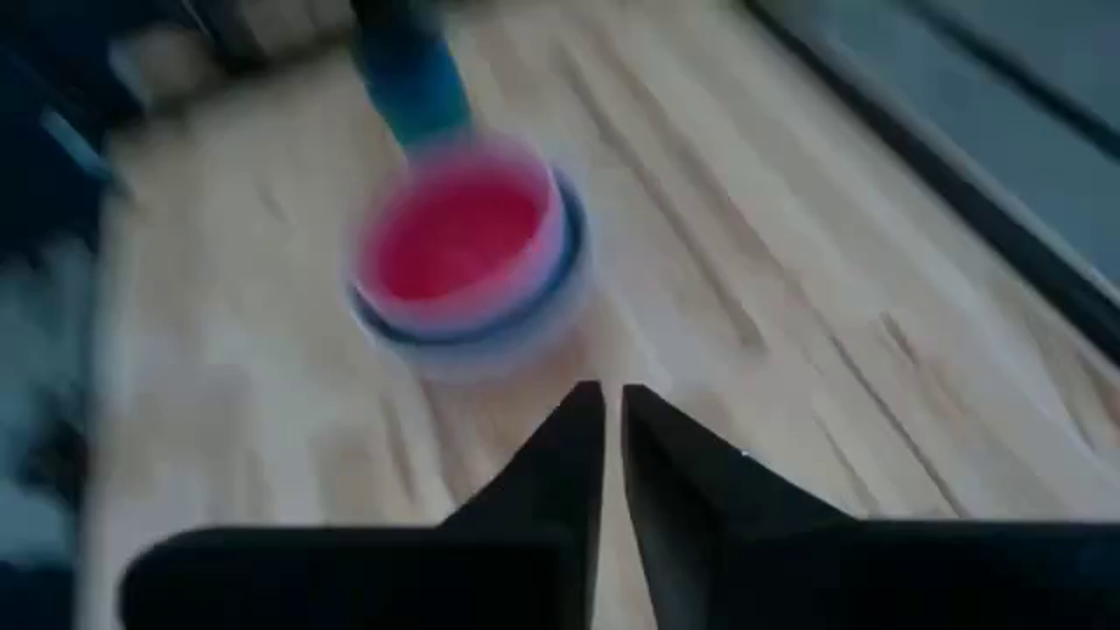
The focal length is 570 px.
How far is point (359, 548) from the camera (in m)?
0.034
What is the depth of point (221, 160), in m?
0.683
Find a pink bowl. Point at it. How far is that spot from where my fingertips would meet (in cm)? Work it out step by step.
Where the fingertips would meet: at (615, 413), depth ≈ 10.9 cm
Pink bowl: at (461, 242), depth ≈ 45.5 cm
Forward = object depth - fingertip depth = 45.5 - 10.9 = 34.6 cm
Right of the fingertips ≈ -9.0 cm
Down from the fingertips ≈ -7.8 cm
Total distance = √(forward² + right² + down²) = √(34.6² + (-9.0)² + (-7.8)²) = 36.6 cm
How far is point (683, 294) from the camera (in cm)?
46.6
